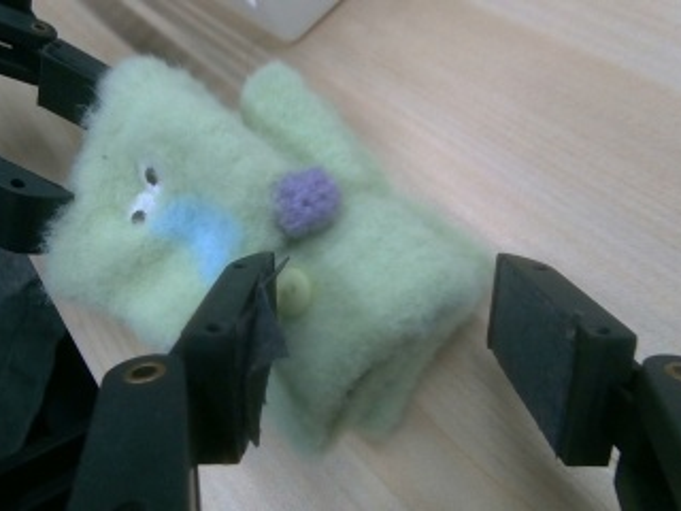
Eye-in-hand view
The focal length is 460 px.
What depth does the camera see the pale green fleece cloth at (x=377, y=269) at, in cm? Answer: 11.4 cm
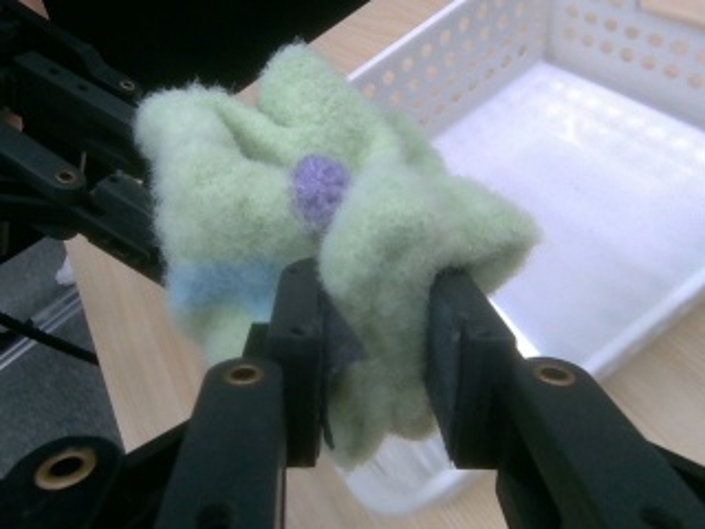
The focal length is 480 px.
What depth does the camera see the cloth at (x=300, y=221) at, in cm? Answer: 9.1 cm
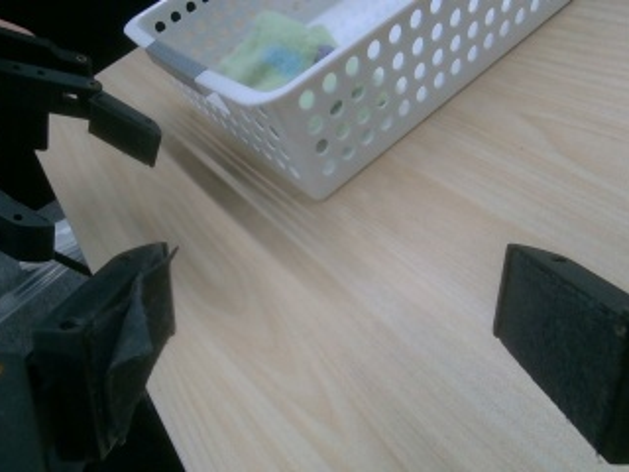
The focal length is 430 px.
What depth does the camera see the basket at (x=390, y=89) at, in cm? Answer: 23.7 cm
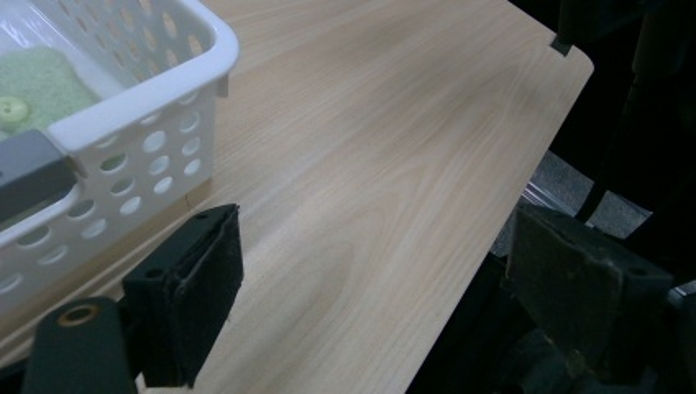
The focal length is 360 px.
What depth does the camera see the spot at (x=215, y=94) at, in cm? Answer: 13.3 cm
